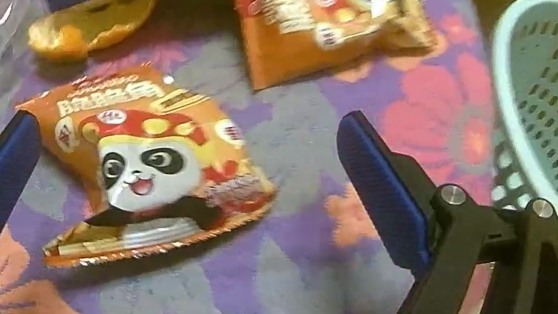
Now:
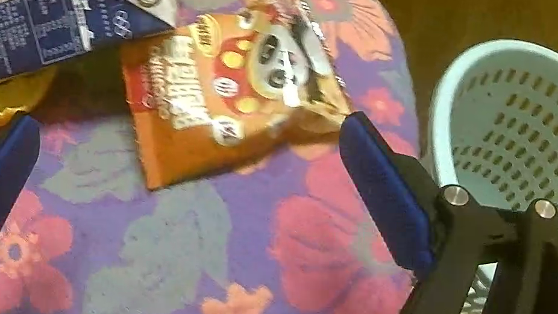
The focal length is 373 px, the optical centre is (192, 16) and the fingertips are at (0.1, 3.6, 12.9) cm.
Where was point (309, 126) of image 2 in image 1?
[397, 39]
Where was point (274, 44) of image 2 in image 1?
out of view
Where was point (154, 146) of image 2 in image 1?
[260, 50]
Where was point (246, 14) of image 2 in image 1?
out of view
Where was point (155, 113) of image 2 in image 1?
[261, 18]
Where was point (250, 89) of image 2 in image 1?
[346, 1]
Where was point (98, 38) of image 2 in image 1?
out of view
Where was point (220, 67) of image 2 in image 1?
out of view
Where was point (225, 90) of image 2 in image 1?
[324, 0]
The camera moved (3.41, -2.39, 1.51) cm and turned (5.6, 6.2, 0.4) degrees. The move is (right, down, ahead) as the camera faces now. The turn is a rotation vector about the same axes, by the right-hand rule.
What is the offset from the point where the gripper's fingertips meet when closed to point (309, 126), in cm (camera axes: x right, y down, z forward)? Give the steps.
Match in image 1: (397, 39)
Lens distortion: too large to triangulate
Estimated depth ≈ 16.3 cm
Right of the camera ≈ 5.5 cm
Down from the camera ≈ 5.1 cm
Offset = (right, down, depth) - fingertips = (5.5, 5.1, 16.3) - (0.1, 3.6, 12.9) = (5.4, 1.5, 3.4) cm
Is that point where the fingertips would close? no
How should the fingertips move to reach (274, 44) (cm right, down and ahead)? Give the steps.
Match in image 1: out of view, so can't triangulate
Estimated depth ≈ 17.8 cm
Right of the camera = (x - centre x) × depth / focal length = (274 - 192) × 17.8 / 373 = 3.9 cm
Down from the camera = (y - centre y) × depth / focal length = (44 - 16) × 17.8 / 373 = 1.3 cm
Offset = (right, down, depth) - fingertips = (3.9, 1.3, 17.8) - (0.1, 3.6, 12.9) = (3.8, -2.3, 4.9) cm
Is that point where the fingertips would close? no
